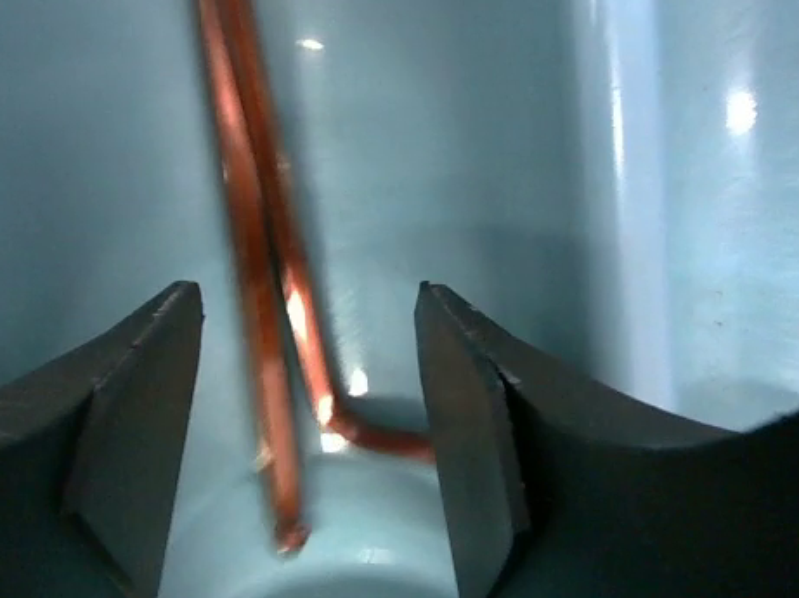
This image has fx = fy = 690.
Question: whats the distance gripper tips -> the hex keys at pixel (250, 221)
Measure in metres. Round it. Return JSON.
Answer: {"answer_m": 0.03}

